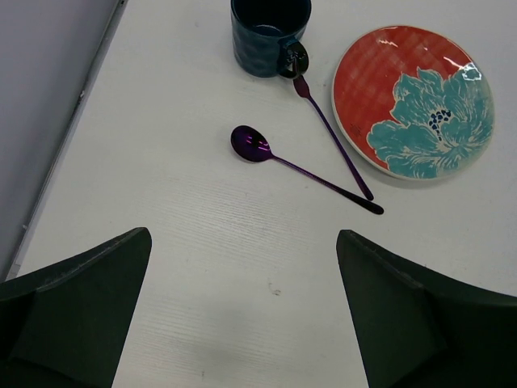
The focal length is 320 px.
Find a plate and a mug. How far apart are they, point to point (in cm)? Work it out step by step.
Plate: pixel (414, 103), depth ~ 41.1 cm
Mug: pixel (268, 26), depth ~ 41.8 cm
Offset in the image plane ~ 21.7 cm
Depth offset = 41.8 - 41.1 = 0.7 cm
Total distance = sqrt(offset in the image plane**2 + depth offset**2) = sqrt(21.7**2 + 0.7**2) = 21.7 cm
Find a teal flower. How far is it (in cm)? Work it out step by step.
Position in the image: (440, 132)
Edge pixels: (370, 129), (493, 116)
Span in pixels = sqrt((493 - 370)**2 + (129 - 116)**2) = 124 px
True span ~ 15.8 cm
Distance = focal length * true span / span in pixels = 320 * 15.8 / 124 = 40.8 cm
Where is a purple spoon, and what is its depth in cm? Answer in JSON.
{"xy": [250, 145], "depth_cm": 37.2}
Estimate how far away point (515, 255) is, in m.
0.390
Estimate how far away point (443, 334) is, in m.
0.065
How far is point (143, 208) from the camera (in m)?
0.369
